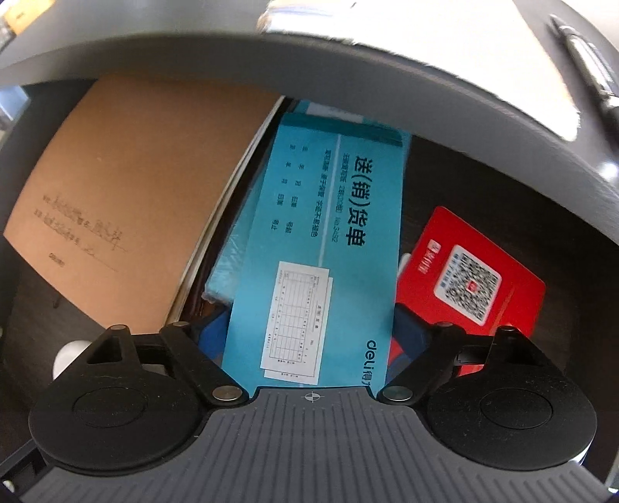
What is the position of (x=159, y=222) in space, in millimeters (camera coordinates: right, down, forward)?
(-109, -24, 181)

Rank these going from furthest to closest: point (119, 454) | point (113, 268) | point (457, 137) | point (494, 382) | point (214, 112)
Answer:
1. point (214, 112)
2. point (113, 268)
3. point (457, 137)
4. point (494, 382)
5. point (119, 454)

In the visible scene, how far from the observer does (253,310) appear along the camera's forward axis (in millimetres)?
132

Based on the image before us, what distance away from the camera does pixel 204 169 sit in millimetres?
195

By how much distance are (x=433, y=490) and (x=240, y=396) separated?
0.152 feet

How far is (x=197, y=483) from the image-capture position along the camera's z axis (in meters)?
0.034

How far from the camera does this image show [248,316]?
132 millimetres

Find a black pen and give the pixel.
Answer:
[584,62]

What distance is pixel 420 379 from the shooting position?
2.64 inches

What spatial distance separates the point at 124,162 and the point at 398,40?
0.216m

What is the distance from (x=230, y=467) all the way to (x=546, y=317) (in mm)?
310

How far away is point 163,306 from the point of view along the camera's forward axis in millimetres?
166

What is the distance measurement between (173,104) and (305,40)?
188 mm

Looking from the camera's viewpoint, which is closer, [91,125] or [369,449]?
[369,449]

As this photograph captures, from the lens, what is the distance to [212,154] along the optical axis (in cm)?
19.9

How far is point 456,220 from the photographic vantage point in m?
0.253

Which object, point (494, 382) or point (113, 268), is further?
point (113, 268)

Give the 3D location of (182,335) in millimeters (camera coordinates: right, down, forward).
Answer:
(-44, 26, 87)

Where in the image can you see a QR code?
[472,279]
